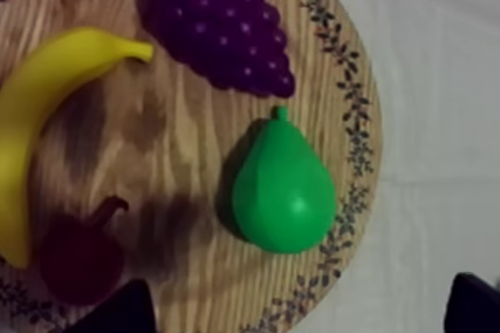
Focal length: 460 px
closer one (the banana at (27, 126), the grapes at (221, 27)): the banana
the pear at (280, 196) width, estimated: 6.5 centimetres
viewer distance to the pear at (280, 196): 26.3 centimetres
